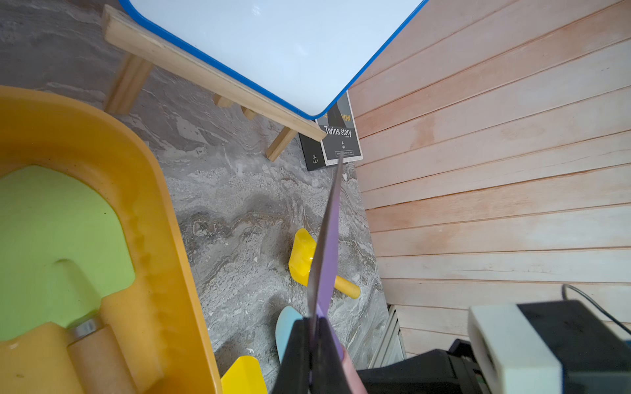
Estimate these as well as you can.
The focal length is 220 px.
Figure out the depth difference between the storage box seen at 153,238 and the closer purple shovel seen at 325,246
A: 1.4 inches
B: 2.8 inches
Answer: B
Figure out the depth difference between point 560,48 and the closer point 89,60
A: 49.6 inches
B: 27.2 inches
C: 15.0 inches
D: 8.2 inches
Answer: D
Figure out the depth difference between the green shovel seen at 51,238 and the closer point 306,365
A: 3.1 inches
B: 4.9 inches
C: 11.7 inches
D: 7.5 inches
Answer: A
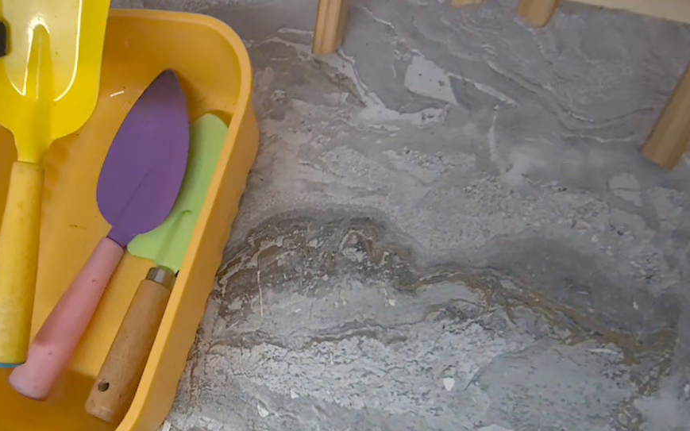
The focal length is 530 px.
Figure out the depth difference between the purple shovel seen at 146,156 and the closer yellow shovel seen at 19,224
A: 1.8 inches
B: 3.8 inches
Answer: B
